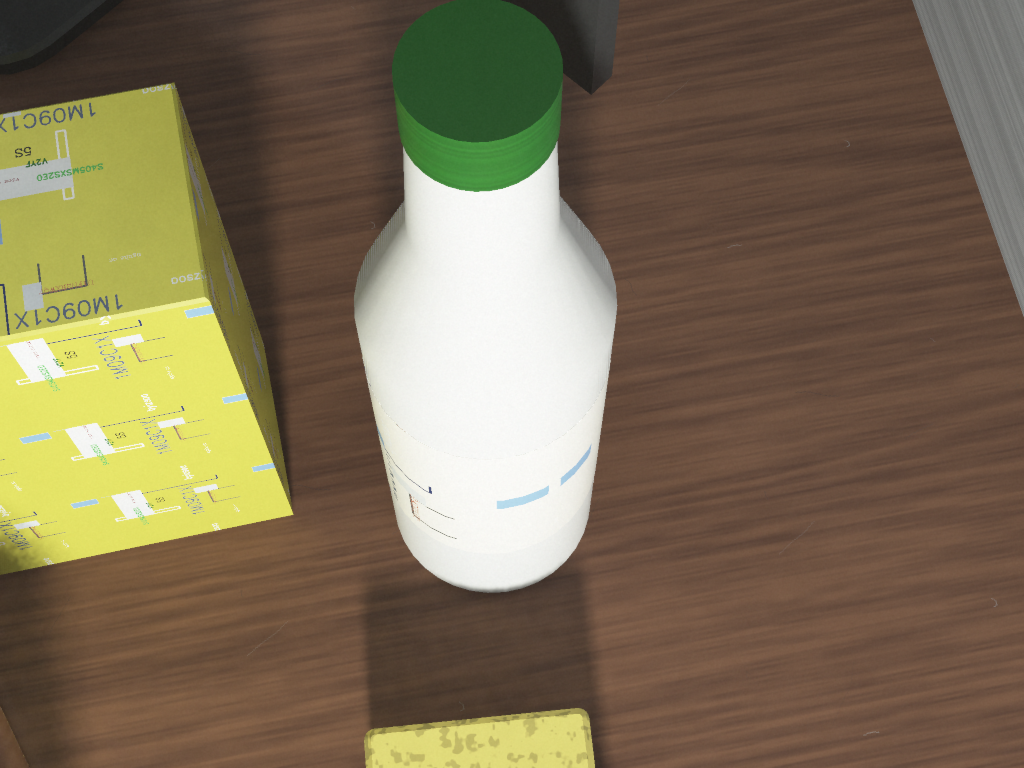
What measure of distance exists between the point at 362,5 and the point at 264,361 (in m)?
0.143

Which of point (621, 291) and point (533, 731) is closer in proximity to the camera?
point (533, 731)

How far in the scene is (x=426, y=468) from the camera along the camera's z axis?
39.7 cm

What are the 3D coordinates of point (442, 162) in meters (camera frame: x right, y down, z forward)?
(-0.012, -0.039, 0.287)

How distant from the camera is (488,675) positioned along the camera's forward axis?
476mm

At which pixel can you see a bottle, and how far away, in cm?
(485,307), 33.2 cm

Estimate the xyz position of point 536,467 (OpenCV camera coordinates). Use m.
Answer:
(0.006, 0.020, 0.392)

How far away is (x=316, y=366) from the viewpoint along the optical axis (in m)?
0.514

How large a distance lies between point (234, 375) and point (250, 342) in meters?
0.065

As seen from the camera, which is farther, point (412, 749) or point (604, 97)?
point (604, 97)

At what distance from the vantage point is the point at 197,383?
15.53 inches

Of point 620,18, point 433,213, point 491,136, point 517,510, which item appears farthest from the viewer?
point 620,18

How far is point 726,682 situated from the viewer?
0.475 m

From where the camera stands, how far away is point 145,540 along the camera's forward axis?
48.7cm

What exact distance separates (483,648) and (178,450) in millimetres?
112

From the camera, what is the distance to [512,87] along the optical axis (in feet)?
0.928

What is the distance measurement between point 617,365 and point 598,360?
0.152 meters

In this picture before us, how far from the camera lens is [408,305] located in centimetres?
34.1
